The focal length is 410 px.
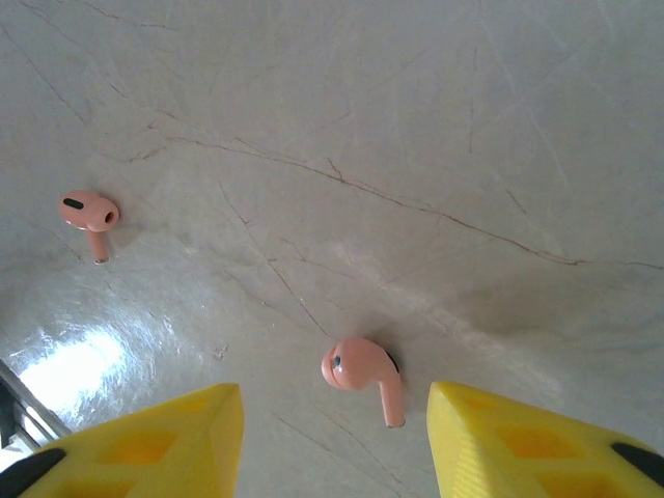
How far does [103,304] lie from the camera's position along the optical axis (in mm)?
196

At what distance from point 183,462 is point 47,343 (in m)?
0.235

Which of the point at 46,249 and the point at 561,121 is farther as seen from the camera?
the point at 46,249

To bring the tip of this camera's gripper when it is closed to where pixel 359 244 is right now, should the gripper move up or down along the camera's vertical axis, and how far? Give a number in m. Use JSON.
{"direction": "up", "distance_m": 0.037}

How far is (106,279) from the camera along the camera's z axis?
0.616 feet

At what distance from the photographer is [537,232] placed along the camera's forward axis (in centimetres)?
9.3

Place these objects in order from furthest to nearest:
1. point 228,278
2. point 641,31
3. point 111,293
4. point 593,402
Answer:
point 111,293, point 228,278, point 593,402, point 641,31

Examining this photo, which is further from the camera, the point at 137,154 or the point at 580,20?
the point at 137,154

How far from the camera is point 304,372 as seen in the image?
0.144m

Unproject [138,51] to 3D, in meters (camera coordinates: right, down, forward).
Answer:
(-0.062, -0.066, 0.134)

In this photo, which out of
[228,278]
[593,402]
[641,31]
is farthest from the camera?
[228,278]

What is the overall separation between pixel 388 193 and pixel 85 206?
12.2cm

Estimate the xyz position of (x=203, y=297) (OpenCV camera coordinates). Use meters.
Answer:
(-0.048, 0.018, 0.157)

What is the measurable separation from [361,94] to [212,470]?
8.9 cm

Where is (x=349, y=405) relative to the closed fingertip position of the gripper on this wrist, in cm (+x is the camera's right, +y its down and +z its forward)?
(0.6, 1.7, 4.5)

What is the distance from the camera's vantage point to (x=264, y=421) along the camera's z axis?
164 millimetres

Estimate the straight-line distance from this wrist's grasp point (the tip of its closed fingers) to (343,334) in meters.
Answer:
0.038

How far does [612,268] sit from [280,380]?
4.36 inches

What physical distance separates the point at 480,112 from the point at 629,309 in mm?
54

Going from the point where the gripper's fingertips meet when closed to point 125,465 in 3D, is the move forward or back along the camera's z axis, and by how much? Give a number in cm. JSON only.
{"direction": "back", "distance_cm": 3.3}

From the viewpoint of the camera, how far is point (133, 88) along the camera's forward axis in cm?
14.0

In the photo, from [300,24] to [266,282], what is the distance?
0.079 meters

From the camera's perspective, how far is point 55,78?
0.522 ft

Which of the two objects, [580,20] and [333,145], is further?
[333,145]

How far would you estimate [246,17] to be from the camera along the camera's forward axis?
11.1cm

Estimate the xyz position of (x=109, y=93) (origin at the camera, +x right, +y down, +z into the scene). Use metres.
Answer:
(-0.079, -0.057, 0.147)

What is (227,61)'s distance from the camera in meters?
0.118
